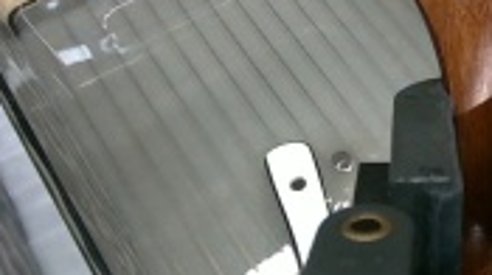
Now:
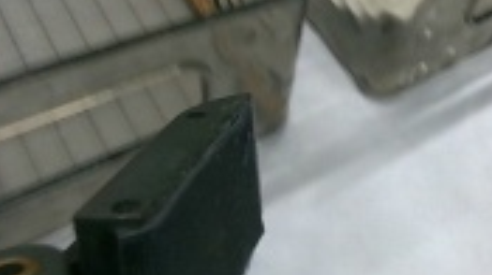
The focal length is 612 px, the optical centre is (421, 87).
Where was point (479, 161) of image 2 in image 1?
out of view
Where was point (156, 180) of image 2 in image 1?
on the gripper
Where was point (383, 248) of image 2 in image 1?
out of view
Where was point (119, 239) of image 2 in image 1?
on the gripper
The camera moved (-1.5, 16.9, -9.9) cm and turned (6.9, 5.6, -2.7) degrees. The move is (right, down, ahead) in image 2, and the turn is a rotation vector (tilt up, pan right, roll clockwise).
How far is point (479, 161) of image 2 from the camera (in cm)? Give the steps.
Same point in image 1: out of view, so can't triangulate
Depth ≈ 23.8 cm
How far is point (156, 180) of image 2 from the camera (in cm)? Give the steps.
Same point in image 1: it moves with the camera, so can't triangulate
Depth ≈ 7.3 cm
